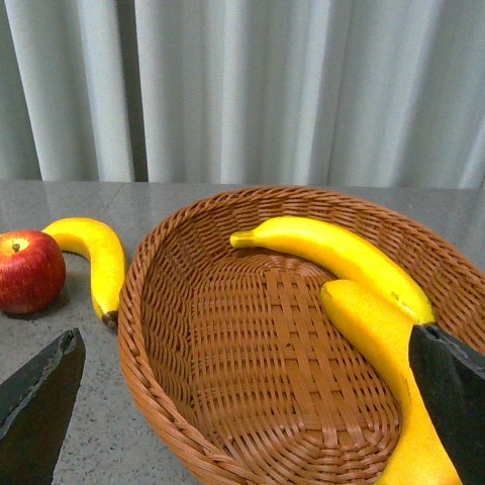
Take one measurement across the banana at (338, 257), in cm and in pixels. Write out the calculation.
Actual size ≈ 16.1 cm
Endpoints: (259, 225), (423, 293)
Size in the image = √((423 − 259)² + (293 − 225)²) = 178 px
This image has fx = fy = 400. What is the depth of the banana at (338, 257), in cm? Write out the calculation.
Distance = focal length × actual size / size in the image = 400 × 16.1 / 178 = 36.2 cm
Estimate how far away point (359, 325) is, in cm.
28.4
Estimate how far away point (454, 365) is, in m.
0.082
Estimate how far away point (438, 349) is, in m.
0.087
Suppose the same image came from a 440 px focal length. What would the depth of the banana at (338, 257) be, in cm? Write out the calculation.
Distance = focal length × actual size / size in the image = 440 × 16.1 / 178 = 39.8 cm
